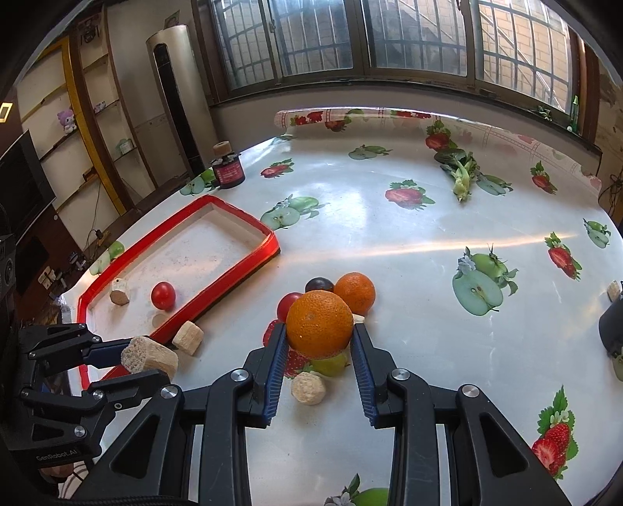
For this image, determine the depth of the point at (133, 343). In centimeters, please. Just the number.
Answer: 11.3
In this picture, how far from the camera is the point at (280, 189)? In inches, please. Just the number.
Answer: 15.4
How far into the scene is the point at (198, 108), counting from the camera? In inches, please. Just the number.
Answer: 56.7
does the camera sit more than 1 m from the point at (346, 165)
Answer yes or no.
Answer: no
